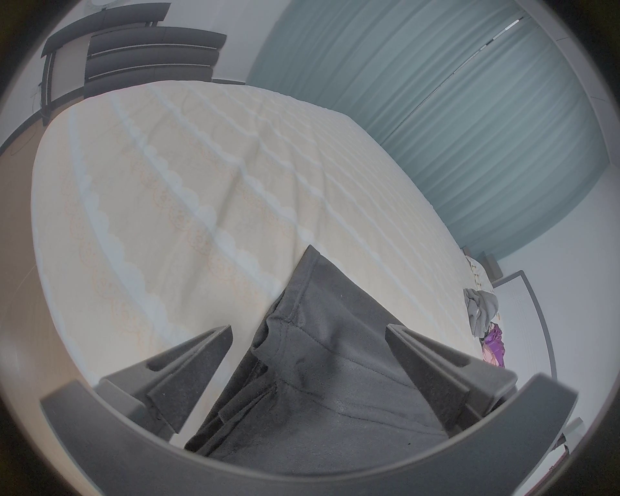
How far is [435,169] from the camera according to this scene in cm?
115.0

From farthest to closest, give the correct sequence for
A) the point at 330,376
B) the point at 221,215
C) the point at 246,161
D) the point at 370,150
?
the point at 370,150 → the point at 246,161 → the point at 221,215 → the point at 330,376

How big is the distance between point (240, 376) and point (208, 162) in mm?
210

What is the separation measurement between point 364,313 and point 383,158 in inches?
34.89

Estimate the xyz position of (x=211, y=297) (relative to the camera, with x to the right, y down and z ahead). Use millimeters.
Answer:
(-72, 36, 110)

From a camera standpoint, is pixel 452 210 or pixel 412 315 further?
pixel 452 210

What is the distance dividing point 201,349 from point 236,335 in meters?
0.051

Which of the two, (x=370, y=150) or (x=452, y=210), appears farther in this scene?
(x=452, y=210)

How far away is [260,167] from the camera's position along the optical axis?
20.4 cm

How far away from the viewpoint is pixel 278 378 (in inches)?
4.00

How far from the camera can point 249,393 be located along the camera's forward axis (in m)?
0.087

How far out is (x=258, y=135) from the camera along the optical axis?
240 millimetres

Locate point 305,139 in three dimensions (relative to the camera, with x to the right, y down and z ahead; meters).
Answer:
(-0.009, -0.241, 0.333)

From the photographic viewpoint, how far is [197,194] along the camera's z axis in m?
0.136

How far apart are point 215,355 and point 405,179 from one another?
111.4 cm

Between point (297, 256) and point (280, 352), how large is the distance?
9.1 cm

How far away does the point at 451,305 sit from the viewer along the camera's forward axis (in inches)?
14.93

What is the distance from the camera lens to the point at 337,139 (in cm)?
47.5

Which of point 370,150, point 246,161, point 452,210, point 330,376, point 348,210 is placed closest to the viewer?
point 330,376

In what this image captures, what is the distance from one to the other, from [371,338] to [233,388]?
141 mm

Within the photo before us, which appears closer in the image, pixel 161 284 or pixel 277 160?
pixel 161 284

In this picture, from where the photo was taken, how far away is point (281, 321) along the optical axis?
0.124 metres

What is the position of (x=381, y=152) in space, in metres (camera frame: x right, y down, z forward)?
(0.434, -0.575, 0.878)
